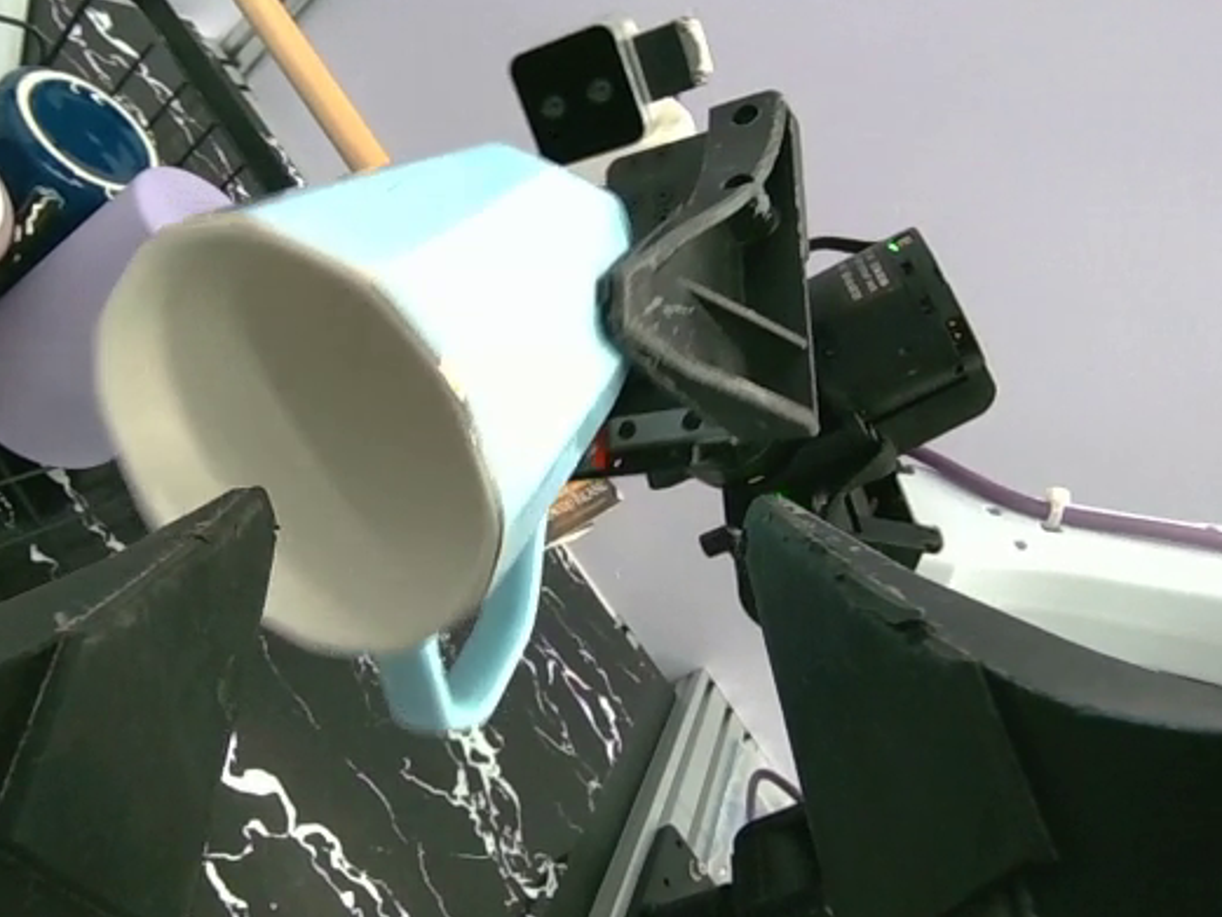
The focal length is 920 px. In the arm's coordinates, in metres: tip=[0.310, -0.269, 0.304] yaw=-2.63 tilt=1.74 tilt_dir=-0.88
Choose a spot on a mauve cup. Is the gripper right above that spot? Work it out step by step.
Mauve cup: at (22, 367)
Where the gripper would land: (446, 564)
Error right in the image ≈ -0.067 m
Error up in the image ≈ 0.205 m
Image right, in the arm's axes = (cos(yaw), sin(yaw)) = (cos(-2.63), sin(-2.63)) = (-0.872, -0.490)
Image up, in the arm's axes = (-sin(yaw), cos(yaw)) = (0.490, -0.872)
Move = error right * image right + error up * image up = -0.067 * (-0.872, -0.490) + 0.205 * (0.490, -0.872) = (0.159, -0.146) m
New position = tip + move = (0.310, -0.269) + (0.159, -0.146) = (0.469, -0.415) m
Distance to move = sqrt(0.159^2 + (-0.146)^2) = 0.216 m
Lined up (within 0.02 m)? 0.216 >= 0.02, so no
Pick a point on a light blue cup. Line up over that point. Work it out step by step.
Light blue cup: at (376, 345)
Where the gripper would land: (446, 564)
Error right in the image ≈ -0.036 m
Error up in the image ≈ 0.006 m
Image right, in the arm's axes = (cos(yaw), sin(yaw)) = (cos(-2.63), sin(-2.63)) = (-0.872, -0.490)
Image up, in the arm's axes = (-sin(yaw), cos(yaw)) = (0.490, -0.872)
Move = error right * image right + error up * image up = -0.036 * (-0.872, -0.490) + 0.006 * (0.490, -0.872) = (0.034, 0.012) m
New position = tip + move = (0.310, -0.269) + (0.034, 0.012) = (0.344, -0.257) m
Distance to move = sqrt(0.034^2 + 0.012^2) = 0.036 m
Lined up to begin with (within 0.02 m)? 0.036 >= 0.02, so no
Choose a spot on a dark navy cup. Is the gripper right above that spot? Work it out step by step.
Dark navy cup: at (64, 144)
Where the gripper would land: (446, 564)
Error right in the image ≈ -0.113 m
Error up in the image ≈ 0.285 m
Image right, in the arm's axes = (cos(yaw), sin(yaw)) = (cos(-2.63), sin(-2.63)) = (-0.872, -0.490)
Image up, in the arm's axes = (-sin(yaw), cos(yaw)) = (0.490, -0.872)
Move = error right * image right + error up * image up = -0.113 * (-0.872, -0.490) + 0.285 * (0.490, -0.872) = (0.238, -0.193) m
New position = tip + move = (0.310, -0.269) + (0.238, -0.193) = (0.548, -0.462) m
Distance to move = sqrt(0.238^2 + (-0.193)^2) = 0.306 m
Lined up (within 0.02 m)? 0.306 >= 0.02, so no
